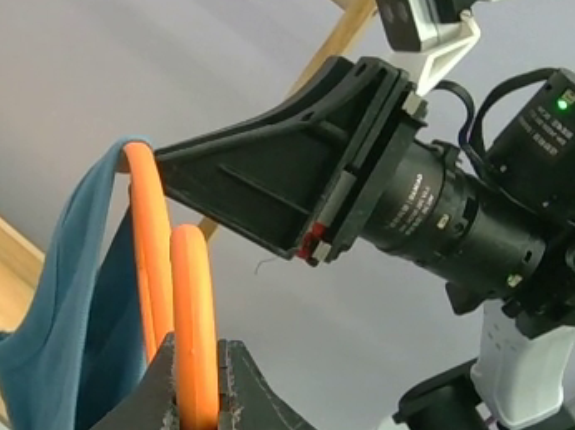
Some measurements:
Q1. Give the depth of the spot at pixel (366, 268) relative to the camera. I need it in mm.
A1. I'd say 806mm.

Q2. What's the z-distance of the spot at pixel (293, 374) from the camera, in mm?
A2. 885mm from the camera.

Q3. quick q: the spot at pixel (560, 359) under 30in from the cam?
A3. Yes.

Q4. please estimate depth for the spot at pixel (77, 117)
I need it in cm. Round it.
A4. Estimated at 86cm.

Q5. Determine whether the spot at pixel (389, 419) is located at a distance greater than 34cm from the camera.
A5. Yes.

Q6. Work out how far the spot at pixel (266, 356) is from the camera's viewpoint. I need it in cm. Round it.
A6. 89cm or so.

